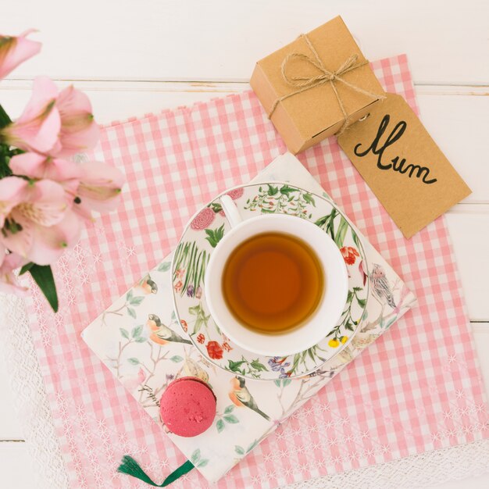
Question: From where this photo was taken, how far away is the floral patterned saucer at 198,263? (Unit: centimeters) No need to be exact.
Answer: 56

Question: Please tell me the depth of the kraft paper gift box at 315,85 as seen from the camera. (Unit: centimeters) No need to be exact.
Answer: 57

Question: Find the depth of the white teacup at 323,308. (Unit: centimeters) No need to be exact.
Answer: 56

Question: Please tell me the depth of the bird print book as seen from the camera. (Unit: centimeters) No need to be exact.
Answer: 60

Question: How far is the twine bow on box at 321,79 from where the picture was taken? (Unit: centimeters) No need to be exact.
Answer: 57

